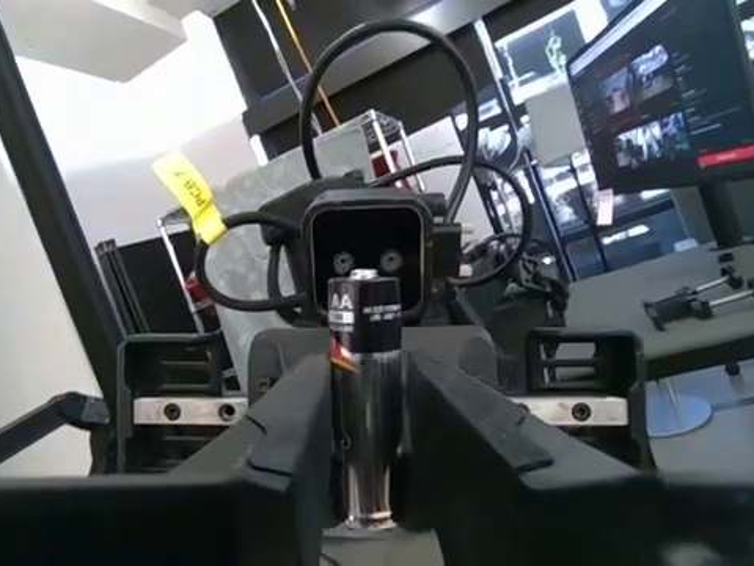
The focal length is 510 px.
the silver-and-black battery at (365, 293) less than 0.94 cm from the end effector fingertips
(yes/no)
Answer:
No.
